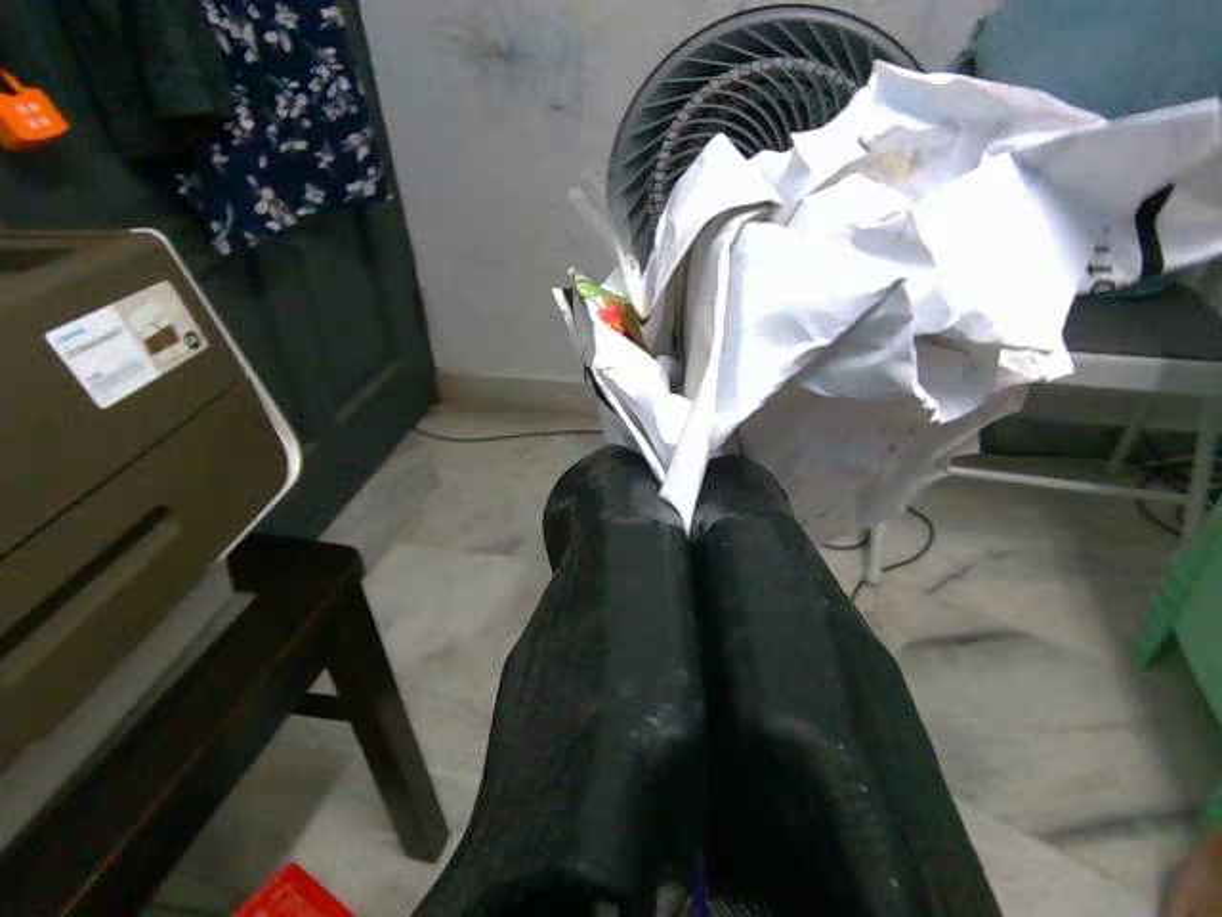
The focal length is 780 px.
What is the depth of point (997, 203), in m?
0.106
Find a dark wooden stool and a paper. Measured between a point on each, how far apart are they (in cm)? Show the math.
Dark wooden stool: pixel (104, 845), depth ≈ 44.9 cm
Paper: pixel (860, 295), depth ≈ 9.4 cm
Offset in the image plane ≈ 40.4 cm
Depth offset = 44.9 - 9.4 = 35.5 cm
Distance = √(offset in the image plane² + depth offset²) = √(40.4² + 35.5²) = 53.8 cm
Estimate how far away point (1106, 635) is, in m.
1.026
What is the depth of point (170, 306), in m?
0.499
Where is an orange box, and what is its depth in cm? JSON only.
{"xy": [35, 132], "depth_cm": 78.1}
